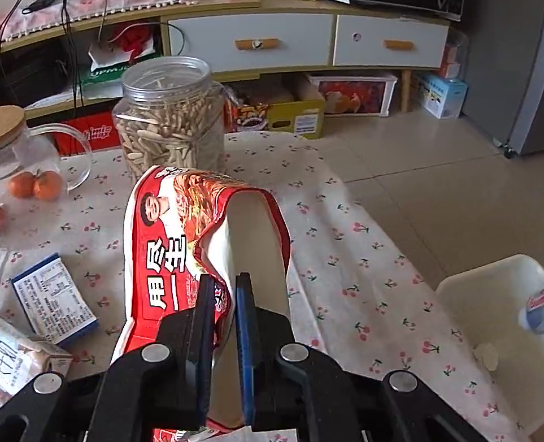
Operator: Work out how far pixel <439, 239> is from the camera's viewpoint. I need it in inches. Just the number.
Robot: 31.6
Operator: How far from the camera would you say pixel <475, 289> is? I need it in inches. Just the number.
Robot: 16.3
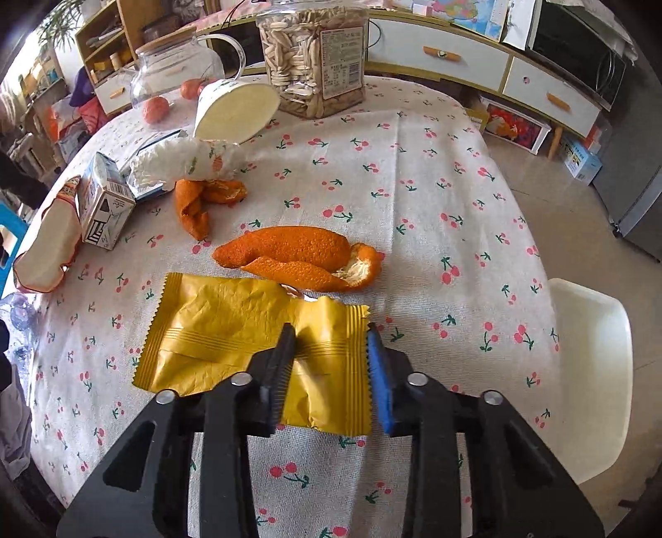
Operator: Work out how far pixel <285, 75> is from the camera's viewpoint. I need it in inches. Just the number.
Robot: 8.0
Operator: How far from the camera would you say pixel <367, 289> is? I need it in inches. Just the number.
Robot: 5.4
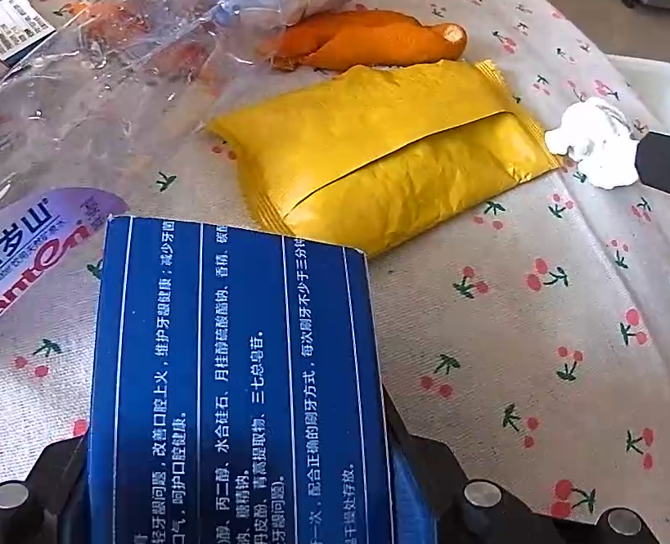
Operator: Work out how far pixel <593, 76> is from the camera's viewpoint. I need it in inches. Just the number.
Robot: 9.9
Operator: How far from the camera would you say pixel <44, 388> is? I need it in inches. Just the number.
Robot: 4.8
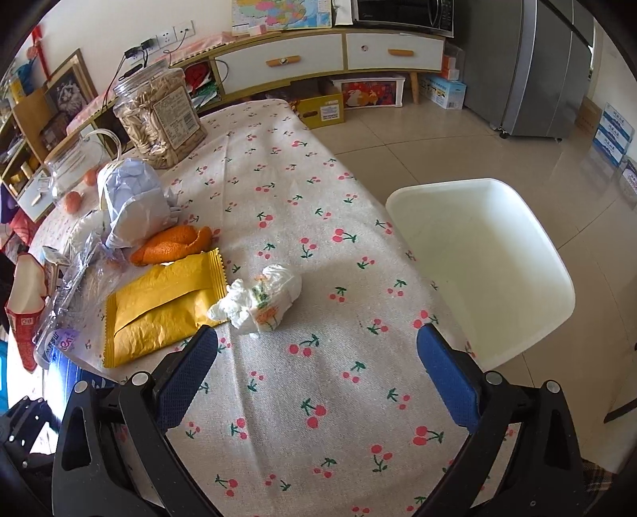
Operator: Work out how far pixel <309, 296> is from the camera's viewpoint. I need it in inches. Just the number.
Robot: 6.5
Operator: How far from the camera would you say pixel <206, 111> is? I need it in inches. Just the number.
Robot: 32.5
